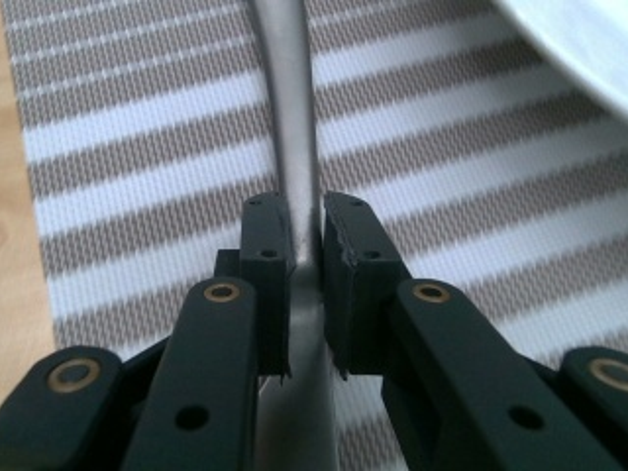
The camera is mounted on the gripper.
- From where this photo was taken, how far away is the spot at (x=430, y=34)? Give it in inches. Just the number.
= 5.4
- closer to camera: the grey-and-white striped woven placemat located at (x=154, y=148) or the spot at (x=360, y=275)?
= spot at (x=360, y=275)
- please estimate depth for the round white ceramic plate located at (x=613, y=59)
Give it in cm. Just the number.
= 10.0
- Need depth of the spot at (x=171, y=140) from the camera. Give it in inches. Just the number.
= 4.7
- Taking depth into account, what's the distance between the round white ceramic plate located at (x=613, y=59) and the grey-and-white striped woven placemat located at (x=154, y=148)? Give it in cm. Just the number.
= 11.4
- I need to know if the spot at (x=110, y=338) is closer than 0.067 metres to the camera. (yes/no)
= No
